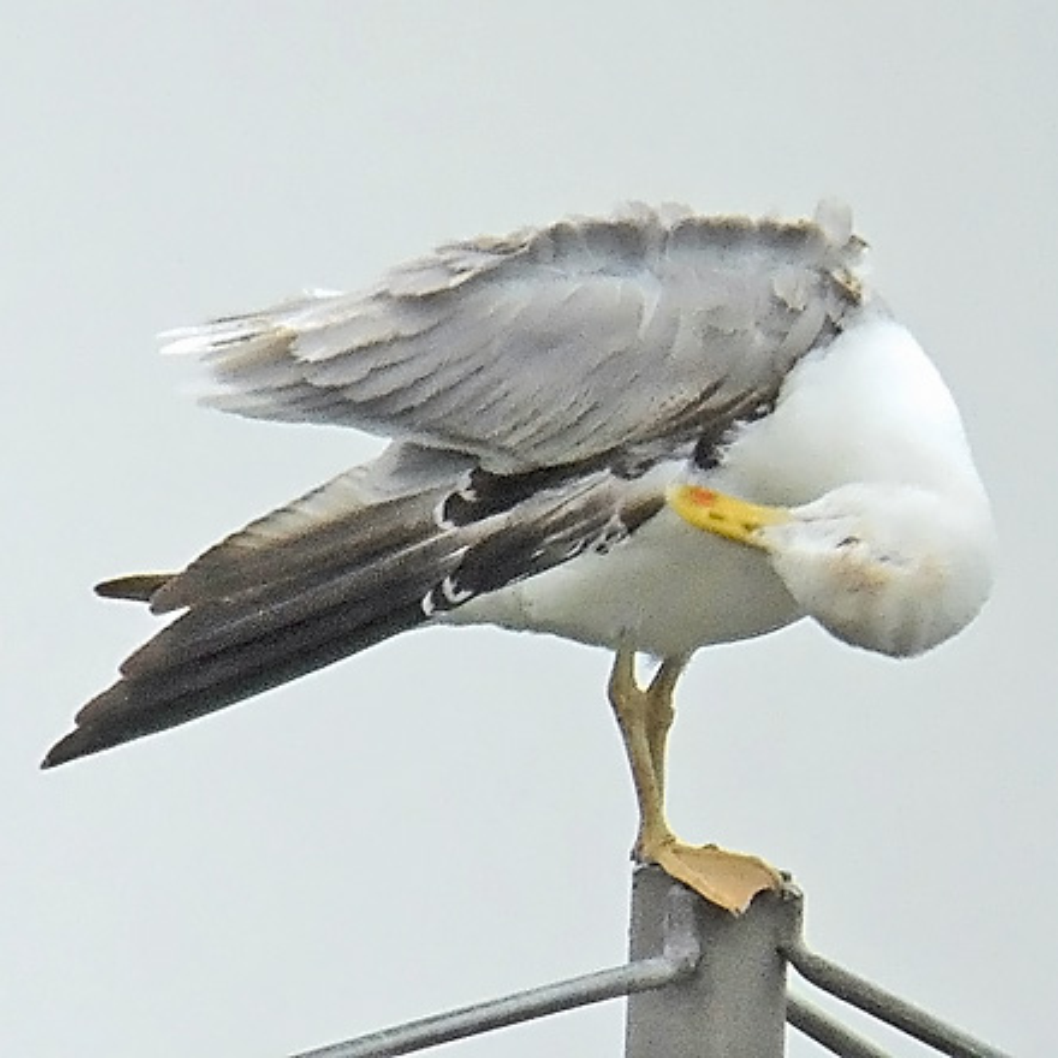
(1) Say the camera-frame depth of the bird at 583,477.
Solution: Approx. 1.44 meters.
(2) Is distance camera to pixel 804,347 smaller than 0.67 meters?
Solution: No.
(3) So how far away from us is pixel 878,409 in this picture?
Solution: Approx. 1.43 meters.
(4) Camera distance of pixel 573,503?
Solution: Approx. 1.43 meters.
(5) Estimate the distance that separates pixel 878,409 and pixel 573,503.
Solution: Approx. 0.12 meters.
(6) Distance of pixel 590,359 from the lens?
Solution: Approx. 1.44 meters.
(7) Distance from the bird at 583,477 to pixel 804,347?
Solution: Approx. 0.10 meters.
